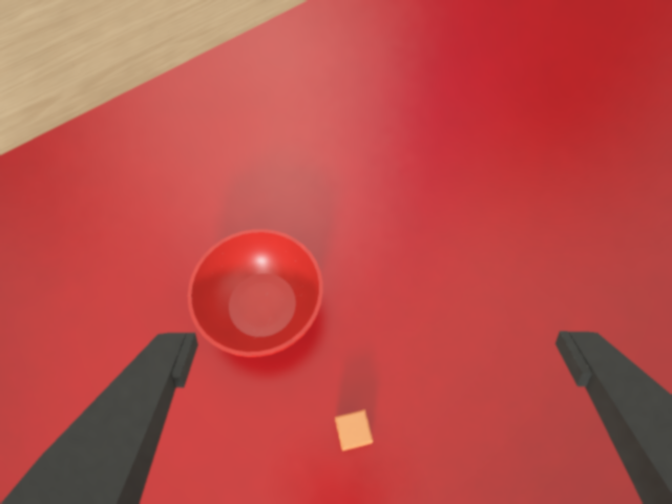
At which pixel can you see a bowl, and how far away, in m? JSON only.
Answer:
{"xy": [255, 293], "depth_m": 0.446}

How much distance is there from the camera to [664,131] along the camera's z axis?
20.91 inches

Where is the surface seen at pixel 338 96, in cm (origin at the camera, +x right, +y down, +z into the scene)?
(0.3, -18.1, 55.4)

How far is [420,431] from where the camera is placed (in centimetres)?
39.8

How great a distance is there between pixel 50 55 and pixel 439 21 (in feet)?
4.450

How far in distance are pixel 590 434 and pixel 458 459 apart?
0.114m

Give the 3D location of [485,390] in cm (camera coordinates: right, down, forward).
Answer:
(12.9, 11.9, 41.2)

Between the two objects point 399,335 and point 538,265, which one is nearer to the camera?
point 399,335

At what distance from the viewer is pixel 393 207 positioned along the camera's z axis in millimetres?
490

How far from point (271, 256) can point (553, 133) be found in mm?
342

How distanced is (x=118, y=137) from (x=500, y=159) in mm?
421

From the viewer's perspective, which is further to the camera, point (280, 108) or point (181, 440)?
point (280, 108)

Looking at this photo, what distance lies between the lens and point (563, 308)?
0.444 m

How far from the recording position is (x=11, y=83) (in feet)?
4.637

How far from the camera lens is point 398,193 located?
49.7 cm

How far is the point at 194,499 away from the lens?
1.236 feet

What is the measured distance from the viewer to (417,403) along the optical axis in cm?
40.7

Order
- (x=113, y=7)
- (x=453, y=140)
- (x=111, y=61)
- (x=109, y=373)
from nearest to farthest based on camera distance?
(x=109, y=373) < (x=453, y=140) < (x=111, y=61) < (x=113, y=7)

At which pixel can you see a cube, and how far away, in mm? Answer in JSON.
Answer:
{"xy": [353, 429], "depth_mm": 375}
